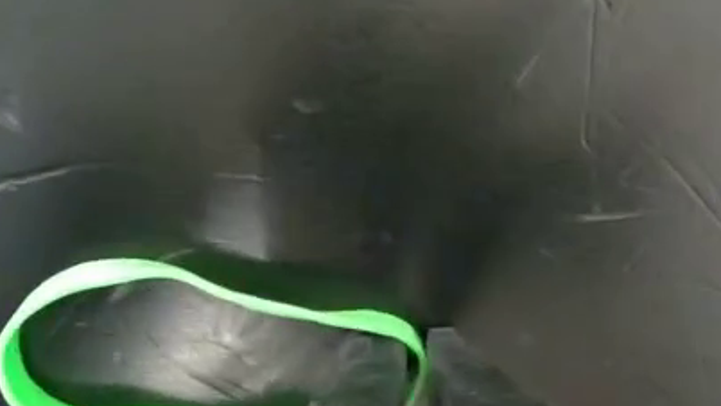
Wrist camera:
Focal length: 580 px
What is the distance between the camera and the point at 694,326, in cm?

about 10.3 cm

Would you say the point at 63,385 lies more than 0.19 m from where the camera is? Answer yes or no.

no

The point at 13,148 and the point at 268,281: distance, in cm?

about 4.4 cm

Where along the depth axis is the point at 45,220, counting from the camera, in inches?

about 3.7 in

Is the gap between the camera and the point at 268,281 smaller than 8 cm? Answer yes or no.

no

